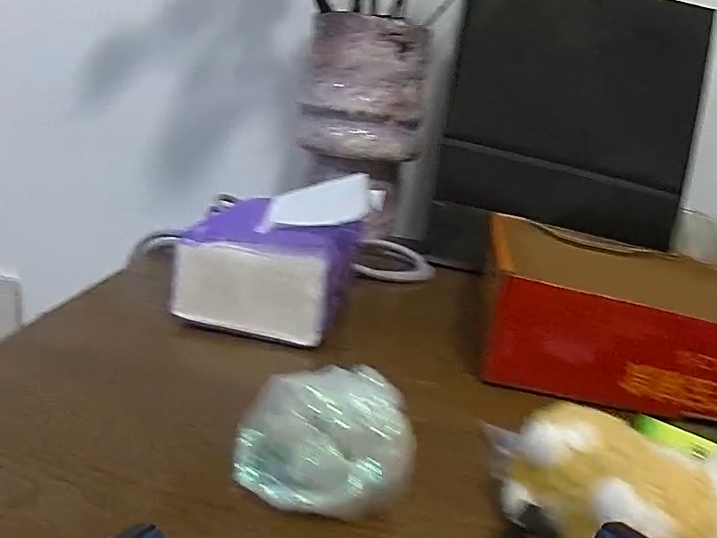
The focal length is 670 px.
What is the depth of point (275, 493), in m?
0.26
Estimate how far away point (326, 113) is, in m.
0.64
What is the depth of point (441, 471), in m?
0.32
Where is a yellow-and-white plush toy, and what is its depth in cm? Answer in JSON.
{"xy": [642, 493], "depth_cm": 21.7}
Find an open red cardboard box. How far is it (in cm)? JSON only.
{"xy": [633, 355], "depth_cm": 39.3}
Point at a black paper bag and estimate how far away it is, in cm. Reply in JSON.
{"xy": [571, 87], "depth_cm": 61.0}
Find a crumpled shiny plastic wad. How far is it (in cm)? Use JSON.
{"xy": [326, 449], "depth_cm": 25.5}
